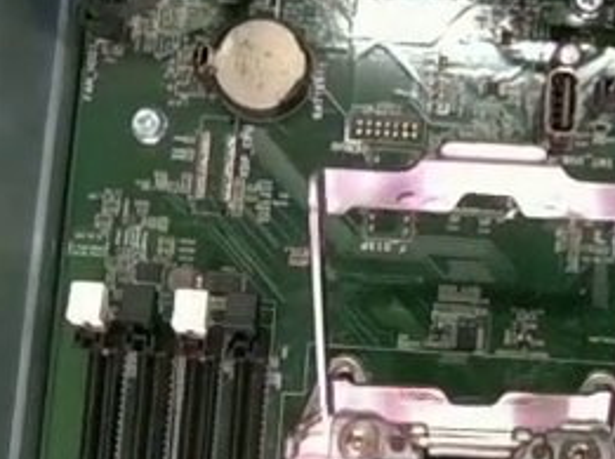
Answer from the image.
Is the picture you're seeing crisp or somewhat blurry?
Somewhat blurry
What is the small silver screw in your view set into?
The green circuit board
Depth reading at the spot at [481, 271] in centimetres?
Approximately 20.1 centimeters.
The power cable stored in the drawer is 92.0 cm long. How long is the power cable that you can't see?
92.0 cm
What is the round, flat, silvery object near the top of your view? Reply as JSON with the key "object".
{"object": "coin cell battery"}
